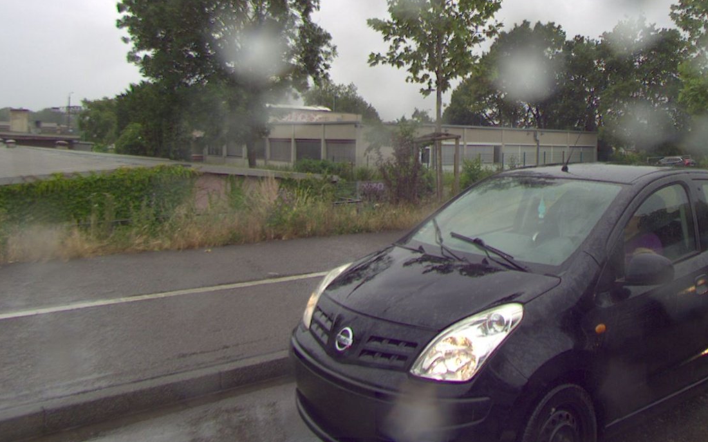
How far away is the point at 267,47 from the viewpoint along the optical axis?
3578 centimetres

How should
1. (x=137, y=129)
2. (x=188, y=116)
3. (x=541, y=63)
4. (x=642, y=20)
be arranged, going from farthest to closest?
1. (x=541, y=63)
2. (x=642, y=20)
3. (x=137, y=129)
4. (x=188, y=116)

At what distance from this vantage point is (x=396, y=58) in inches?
471

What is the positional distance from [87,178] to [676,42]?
60.4m

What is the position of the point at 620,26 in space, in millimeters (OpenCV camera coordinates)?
(27510, -19215, 61918)

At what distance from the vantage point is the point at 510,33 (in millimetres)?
71203

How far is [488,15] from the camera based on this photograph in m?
12.4

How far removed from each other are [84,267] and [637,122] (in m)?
58.4

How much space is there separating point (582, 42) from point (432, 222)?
234ft

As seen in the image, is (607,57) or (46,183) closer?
(46,183)

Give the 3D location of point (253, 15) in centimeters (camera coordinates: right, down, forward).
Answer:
(-613, -1216, 3919)

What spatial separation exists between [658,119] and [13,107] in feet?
196

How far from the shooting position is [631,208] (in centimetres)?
367

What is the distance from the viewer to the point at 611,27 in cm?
6289

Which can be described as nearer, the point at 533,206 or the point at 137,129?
the point at 533,206

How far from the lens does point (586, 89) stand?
220 ft

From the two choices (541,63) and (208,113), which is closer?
(208,113)

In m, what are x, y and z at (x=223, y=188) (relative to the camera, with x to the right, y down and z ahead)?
(-4.16, -1.02, 21.09)

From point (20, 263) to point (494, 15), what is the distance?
8.70 m

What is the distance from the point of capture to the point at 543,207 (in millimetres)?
4600

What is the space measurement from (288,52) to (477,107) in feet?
143

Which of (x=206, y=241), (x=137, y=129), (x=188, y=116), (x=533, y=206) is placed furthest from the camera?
(x=137, y=129)

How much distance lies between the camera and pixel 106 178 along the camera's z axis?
62.1 feet
